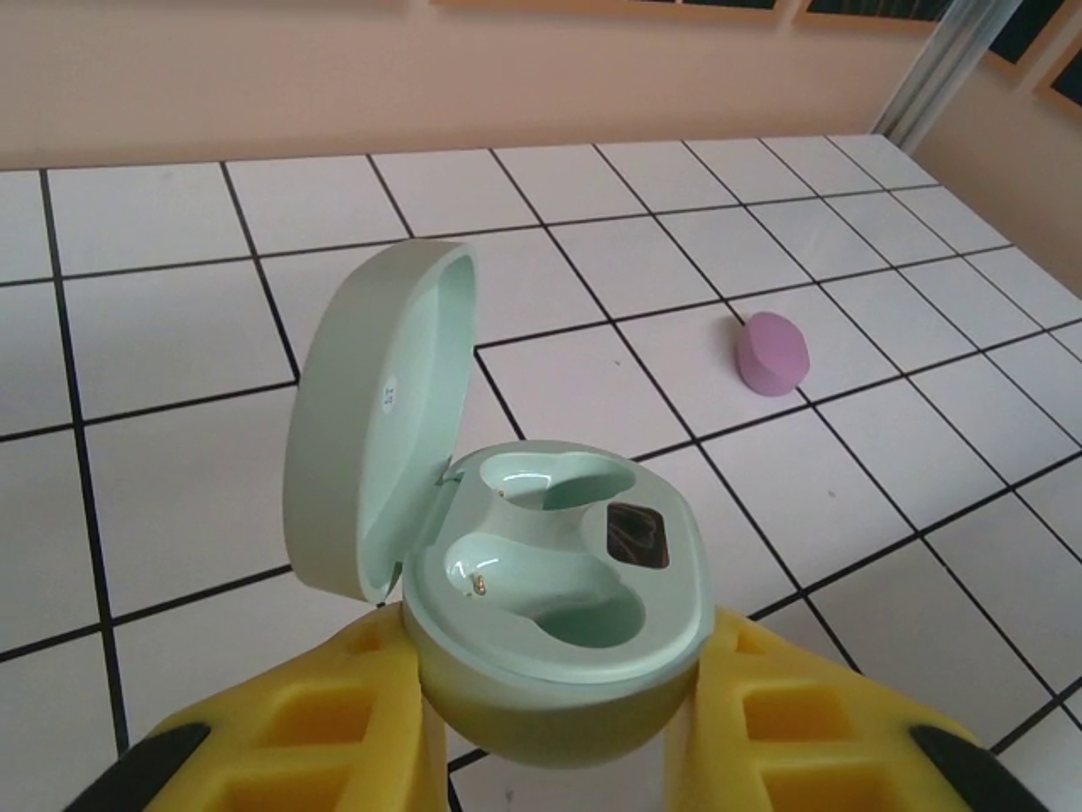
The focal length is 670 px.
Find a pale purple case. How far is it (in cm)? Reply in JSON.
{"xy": [771, 351], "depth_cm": 42.3}
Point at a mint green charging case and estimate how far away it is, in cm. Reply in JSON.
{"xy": [550, 559], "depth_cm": 8.6}
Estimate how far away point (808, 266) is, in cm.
54.1
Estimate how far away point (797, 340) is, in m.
0.435
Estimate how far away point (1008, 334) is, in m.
0.552
